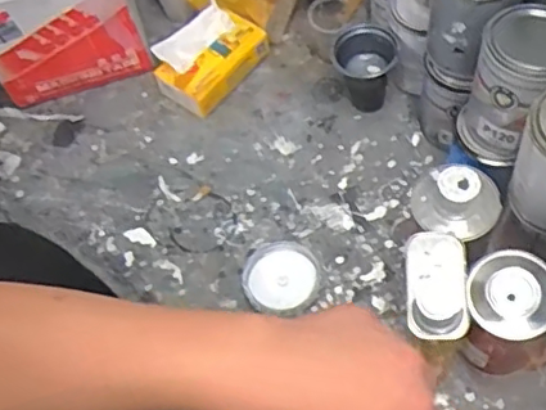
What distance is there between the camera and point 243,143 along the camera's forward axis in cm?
108.9

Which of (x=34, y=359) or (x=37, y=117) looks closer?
(x=34, y=359)

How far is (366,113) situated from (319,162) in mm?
114

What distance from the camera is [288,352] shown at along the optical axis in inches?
14.43

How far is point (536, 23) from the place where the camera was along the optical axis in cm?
79.3

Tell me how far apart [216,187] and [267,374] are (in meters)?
0.715

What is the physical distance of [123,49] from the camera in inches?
44.43

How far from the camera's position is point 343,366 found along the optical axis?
1.236 ft

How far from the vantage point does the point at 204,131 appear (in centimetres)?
111.6

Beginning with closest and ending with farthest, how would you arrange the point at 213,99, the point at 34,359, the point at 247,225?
the point at 34,359 → the point at 247,225 → the point at 213,99

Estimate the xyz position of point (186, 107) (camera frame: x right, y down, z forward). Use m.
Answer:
(-0.130, -0.148, 1.125)

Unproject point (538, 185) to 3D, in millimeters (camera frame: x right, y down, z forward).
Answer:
(294, -21, 781)

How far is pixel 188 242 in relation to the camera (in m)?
1.013

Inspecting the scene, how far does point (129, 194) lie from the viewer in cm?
107.5

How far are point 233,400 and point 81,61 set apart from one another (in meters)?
0.879

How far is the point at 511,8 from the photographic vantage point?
2.584 ft

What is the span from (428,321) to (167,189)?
19.69 inches

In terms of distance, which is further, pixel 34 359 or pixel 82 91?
pixel 82 91

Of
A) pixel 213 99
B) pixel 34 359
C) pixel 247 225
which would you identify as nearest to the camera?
pixel 34 359

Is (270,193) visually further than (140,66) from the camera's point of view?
No

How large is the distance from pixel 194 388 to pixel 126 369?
1.36 inches

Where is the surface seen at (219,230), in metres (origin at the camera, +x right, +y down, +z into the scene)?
(-0.074, 0.036, 1.016)

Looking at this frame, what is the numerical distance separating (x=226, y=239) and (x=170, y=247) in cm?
8.1
